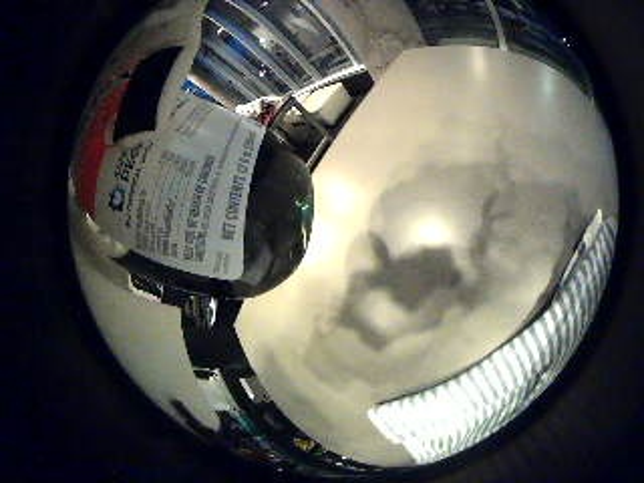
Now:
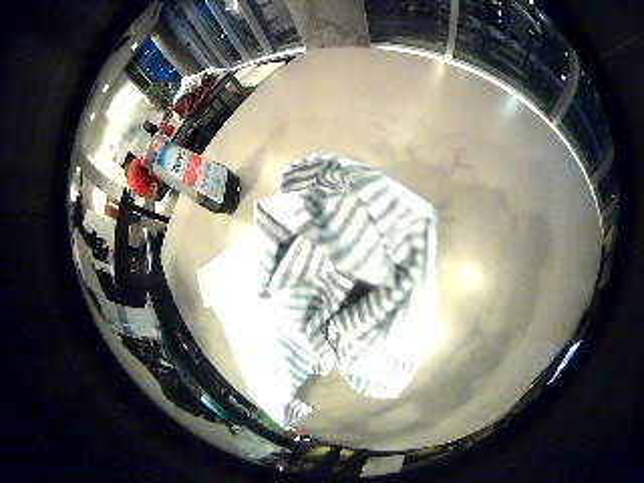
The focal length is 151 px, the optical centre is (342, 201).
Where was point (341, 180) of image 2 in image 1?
moved
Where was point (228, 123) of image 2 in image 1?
[344, 143]
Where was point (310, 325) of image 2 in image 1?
out of view
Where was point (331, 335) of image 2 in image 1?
out of view
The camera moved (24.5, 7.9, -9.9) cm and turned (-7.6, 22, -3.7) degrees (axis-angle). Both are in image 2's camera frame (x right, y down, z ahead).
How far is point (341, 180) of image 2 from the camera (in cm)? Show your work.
Same point in image 1: it moved, so can't triangulate
Depth by eye ≈ 9.6 cm
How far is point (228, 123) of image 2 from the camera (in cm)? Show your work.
Same point in image 1: (344, 143)
Lens distortion: too large to triangulate
Depth by eye ≈ 34.4 cm
